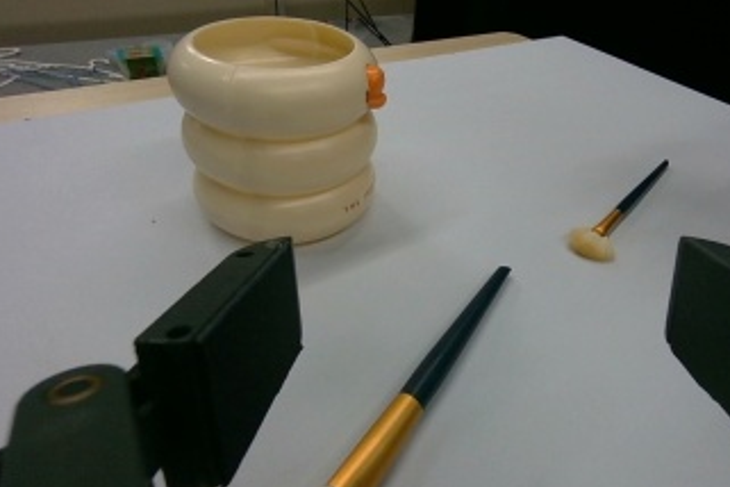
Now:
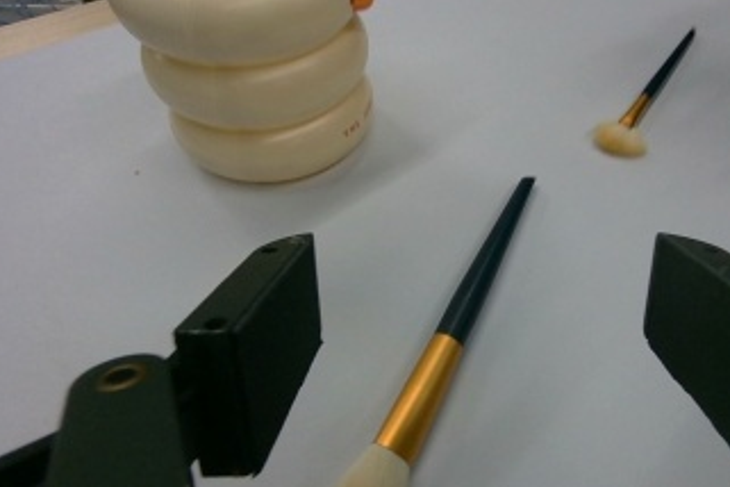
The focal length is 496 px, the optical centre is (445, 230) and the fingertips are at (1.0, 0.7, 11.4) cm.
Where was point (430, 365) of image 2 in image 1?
[390, 421]
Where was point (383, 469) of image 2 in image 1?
out of view
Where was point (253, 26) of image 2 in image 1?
[282, 108]
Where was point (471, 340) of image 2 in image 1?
[433, 404]
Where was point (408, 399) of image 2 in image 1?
[364, 450]
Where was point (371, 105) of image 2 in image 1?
[372, 189]
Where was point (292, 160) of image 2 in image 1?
[295, 226]
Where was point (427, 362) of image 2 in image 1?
[387, 418]
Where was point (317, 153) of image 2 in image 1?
[318, 223]
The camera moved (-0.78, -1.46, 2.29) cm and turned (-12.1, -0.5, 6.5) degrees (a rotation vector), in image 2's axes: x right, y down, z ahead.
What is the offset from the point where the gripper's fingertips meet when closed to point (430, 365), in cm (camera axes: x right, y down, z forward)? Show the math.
In image 1: (390, 421)
Lens distortion: small
Corrected for the turn = (390, 421) rotated by (12.1, 0.5, -6.5) degrees = (412, 313)
Shift in y = 313 − 365 = -52 px
Pixels from centre = 313 − 230 = 83 px
Depth = (focal length × move down − pixels from centre × move ahead) ÷ shift = (496 × (-1.46) − 83 × 2.29) ÷ (-52) = (-724.16 − 190.07) ÷ (-52) = -914.23 ÷ (-52) = 17.6 cm
Right of the camera = (x − centre x) × depth ÷ focal length = (430 − 445) × 17.6 ÷ 496 = -0.5 cm
Down from the camera = (y − centre y) × depth ÷ focal length = (365 − 230) × 17.6 ÷ 496 = 4.8 cm
Offset = (right, down, depth) − fingertips = (-0.5, 4.8, 17.6) − (1.0, 0.7, 11.4) = (-1.5, 4.1, 6.2) cm
Between the fingers? no
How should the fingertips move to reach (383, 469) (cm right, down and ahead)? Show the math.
In image 1: out of view, so can't triangulate
Estimated depth ≈ 15.4 cm
Right of the camera = (x − centre x) × depth ÷ focal length = (383 − 445) × 15.4 ÷ 496 = -1.9 cm
Down from the camera = (y − centre y) × depth ÷ focal length = (469 − 230) × 15.4 ÷ 496 = 7.4 cm
Offset = (right, down, depth) − fingertips = (-1.9, 7.4, 15.4) − (1.0, 0.7, 11.4) = (-2.9, 6.7, 4.0) cm
Between the fingers? no
